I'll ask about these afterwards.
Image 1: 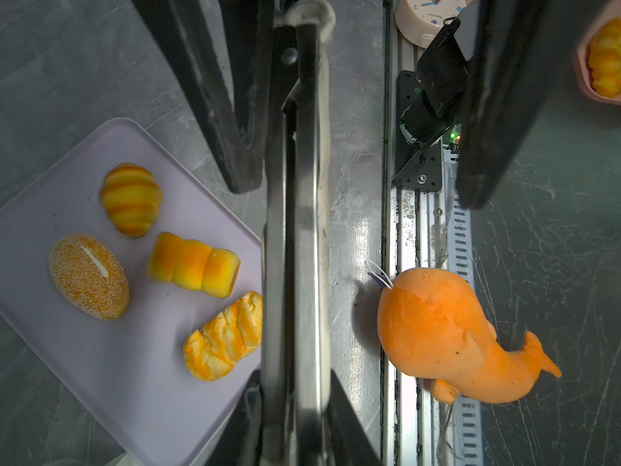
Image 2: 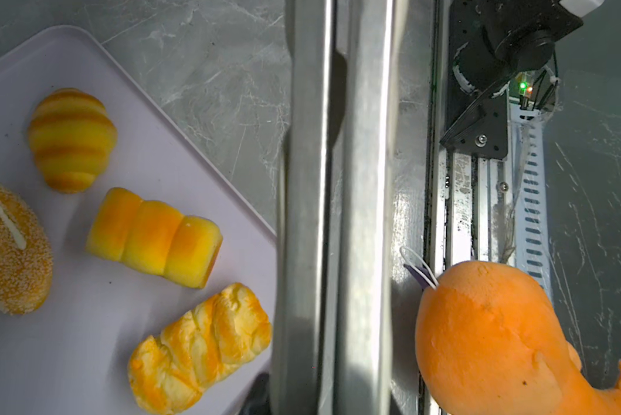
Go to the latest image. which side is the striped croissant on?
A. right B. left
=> B
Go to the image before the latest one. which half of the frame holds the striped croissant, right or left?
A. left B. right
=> A
